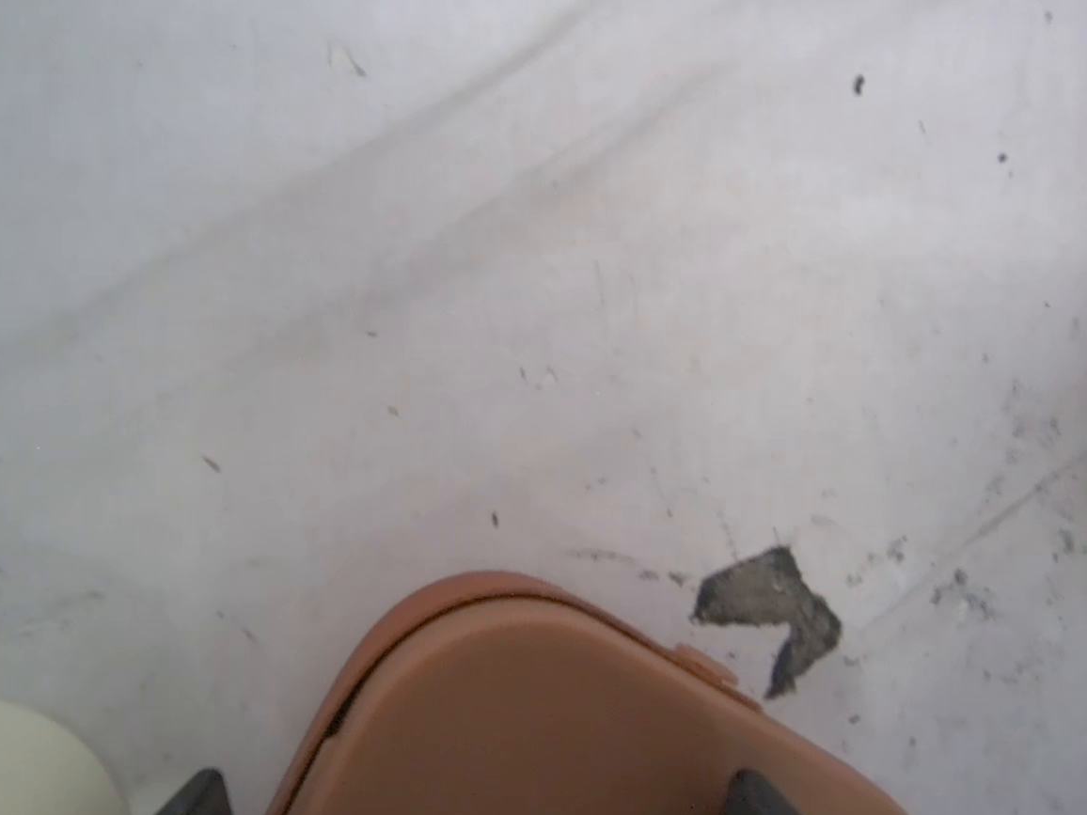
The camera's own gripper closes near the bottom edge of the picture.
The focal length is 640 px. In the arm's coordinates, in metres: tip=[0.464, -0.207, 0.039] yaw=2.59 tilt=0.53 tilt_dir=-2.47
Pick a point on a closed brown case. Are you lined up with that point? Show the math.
Closed brown case: at (525, 676)
Going straight down, the gripper lands at: (487, 809)
Offset right in the picture ≈ 0.004 m
Offset up in the picture ≈ 0.021 m
Picture right, in the arm's axes = (cos(yaw), sin(yaw)) = (cos(2.59), sin(2.59)) = (-0.852, 0.524)
Picture up, in the arm's axes = (-sin(yaw), cos(yaw)) = (-0.524, -0.852)
Move = offset right × picture right + offset up × picture up = 0.004 × (-0.852, 0.524) + 0.021 × (-0.524, -0.852) = (-0.014, -0.016) m
New position = tip + move = (0.464, -0.207) + (-0.014, -0.016) = (0.450, -0.223) m
Length of the move = √((-0.014)² + (-0.016)²) = 0.021 m
Lined up (within 0.02 m)? 0.021 ≥ 0.02, so no
